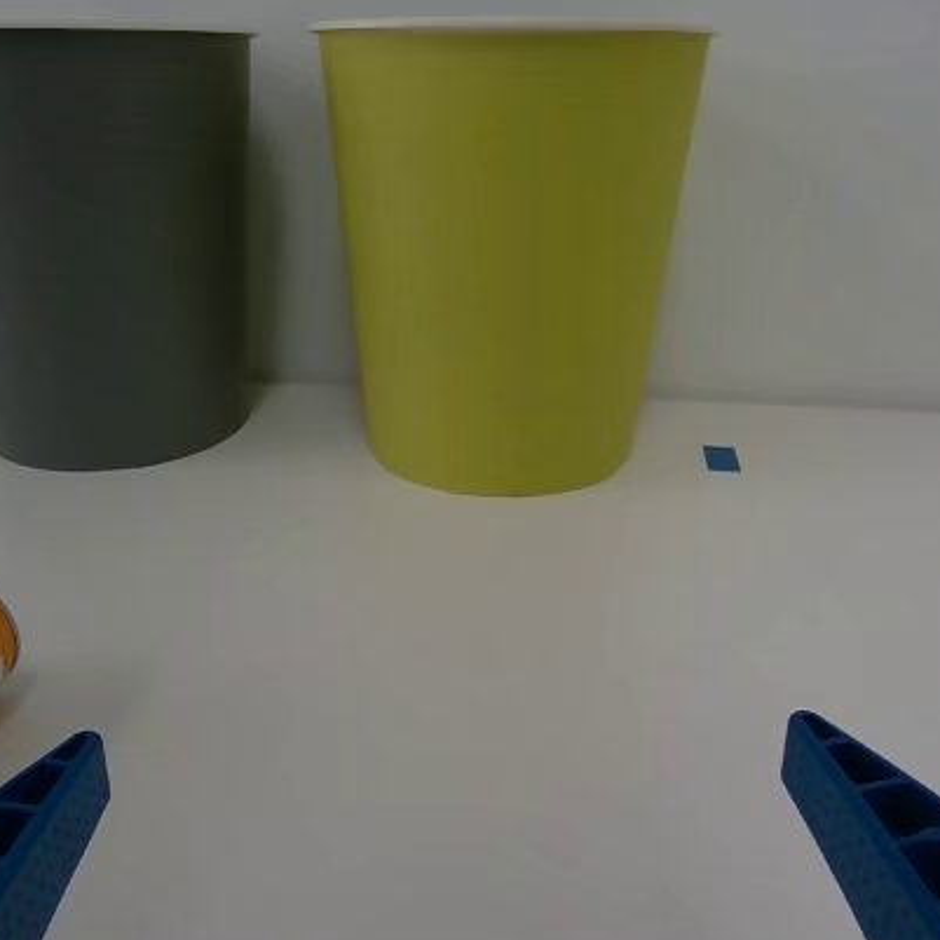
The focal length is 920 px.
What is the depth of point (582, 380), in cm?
46.9
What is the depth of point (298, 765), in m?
0.30
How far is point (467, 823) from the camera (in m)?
0.28
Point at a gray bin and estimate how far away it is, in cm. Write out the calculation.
Pixel: (85, 237)
Edge pixels: (67, 29), (67, 467)
Size in the image = 467 - 29 = 438 px
True size ≈ 22.5 cm
Depth = focal length * true size / size in the image = 920 * 22.5 / 438 = 47.3 cm
